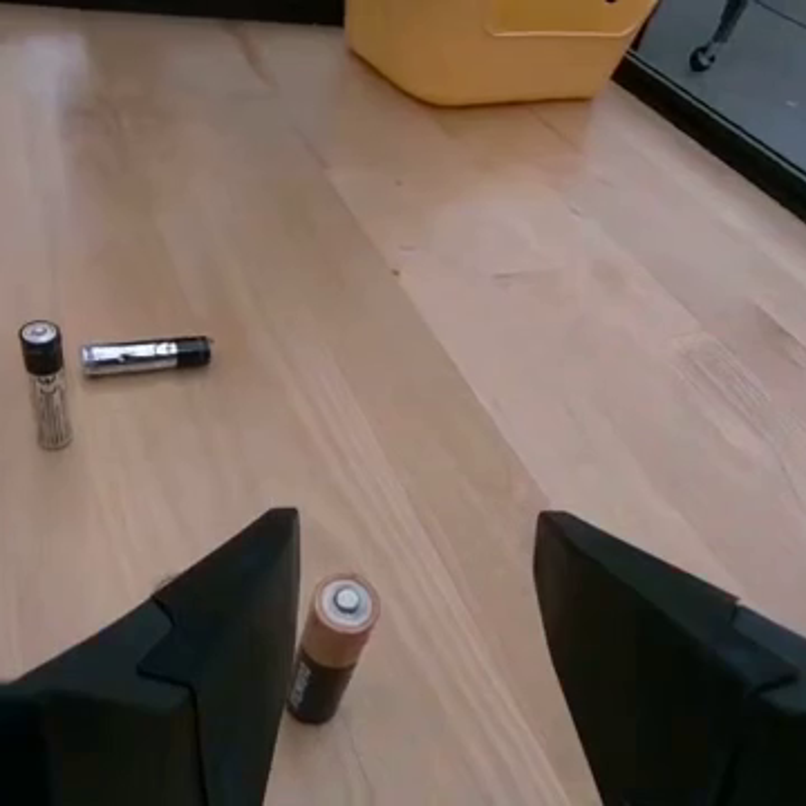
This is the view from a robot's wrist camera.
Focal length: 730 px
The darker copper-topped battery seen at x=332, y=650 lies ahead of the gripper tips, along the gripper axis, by 1.1in.
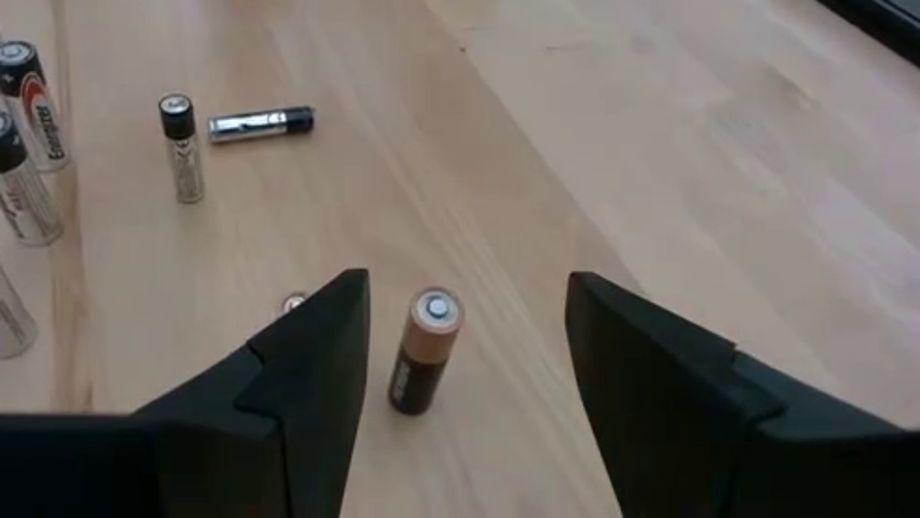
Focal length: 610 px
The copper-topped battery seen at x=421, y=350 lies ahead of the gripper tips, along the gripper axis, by 1.4in.
